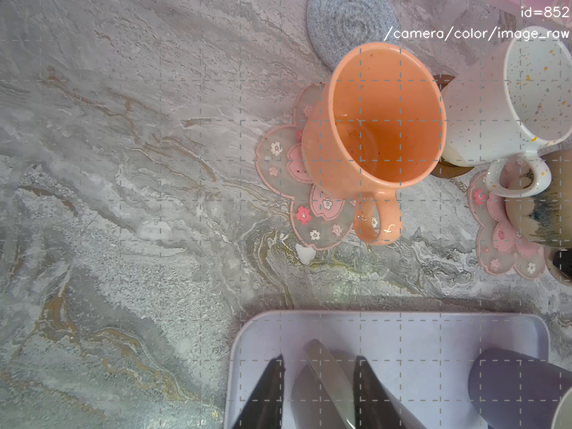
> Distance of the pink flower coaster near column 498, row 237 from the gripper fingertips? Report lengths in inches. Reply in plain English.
The Euclidean distance from the gripper fingertips to the pink flower coaster near column 498, row 237 is 12.6 in.
